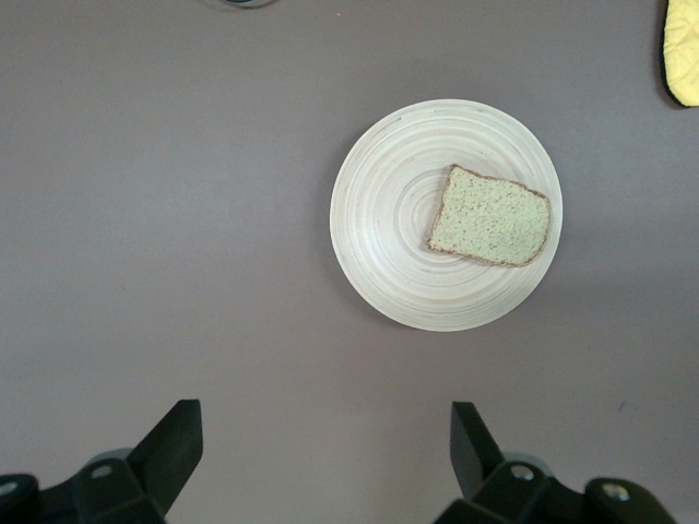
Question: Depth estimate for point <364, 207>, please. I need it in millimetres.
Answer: 572

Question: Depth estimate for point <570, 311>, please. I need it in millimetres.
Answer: 604

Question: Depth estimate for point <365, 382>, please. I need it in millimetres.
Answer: 626

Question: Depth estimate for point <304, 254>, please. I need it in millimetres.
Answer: 607

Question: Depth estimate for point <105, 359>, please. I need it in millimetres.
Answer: 632

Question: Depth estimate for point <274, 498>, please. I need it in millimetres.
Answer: 652

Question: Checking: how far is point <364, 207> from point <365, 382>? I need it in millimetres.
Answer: 256

